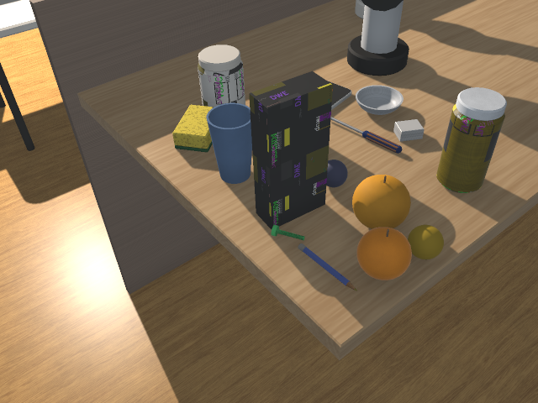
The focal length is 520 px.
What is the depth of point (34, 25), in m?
1.711
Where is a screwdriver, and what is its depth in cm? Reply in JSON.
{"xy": [374, 138], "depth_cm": 82.1}
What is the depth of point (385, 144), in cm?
81.0
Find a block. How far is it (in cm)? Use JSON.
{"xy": [408, 130], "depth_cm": 81.8}
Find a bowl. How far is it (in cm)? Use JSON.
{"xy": [379, 99], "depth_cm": 91.5}
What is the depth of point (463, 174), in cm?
70.7
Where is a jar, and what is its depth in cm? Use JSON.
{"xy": [221, 75], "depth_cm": 82.8}
